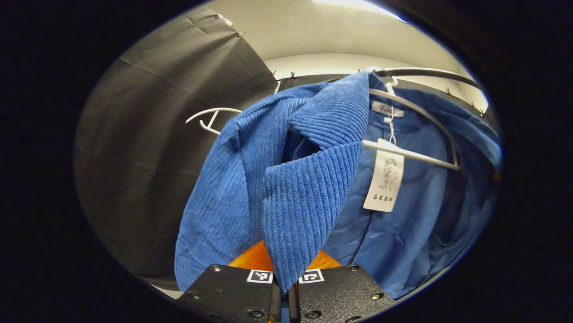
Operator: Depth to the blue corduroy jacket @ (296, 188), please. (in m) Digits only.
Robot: 0.087
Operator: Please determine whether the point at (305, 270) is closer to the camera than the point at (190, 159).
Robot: yes
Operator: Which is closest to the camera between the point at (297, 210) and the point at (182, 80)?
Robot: point at (297, 210)
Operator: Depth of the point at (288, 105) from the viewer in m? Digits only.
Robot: 0.133
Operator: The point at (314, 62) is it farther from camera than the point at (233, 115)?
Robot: yes
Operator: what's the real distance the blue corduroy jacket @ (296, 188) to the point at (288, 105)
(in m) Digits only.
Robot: 0.096
